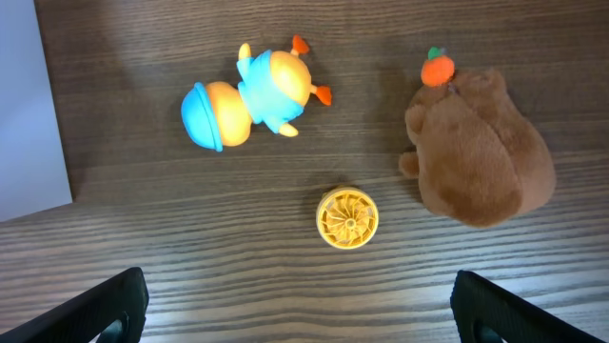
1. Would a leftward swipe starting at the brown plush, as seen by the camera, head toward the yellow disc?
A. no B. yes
B
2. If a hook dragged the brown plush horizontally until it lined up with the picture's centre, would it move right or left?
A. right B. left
B
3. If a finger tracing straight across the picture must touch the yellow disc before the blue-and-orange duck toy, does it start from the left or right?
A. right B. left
A
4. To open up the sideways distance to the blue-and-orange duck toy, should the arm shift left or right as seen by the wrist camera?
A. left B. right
B
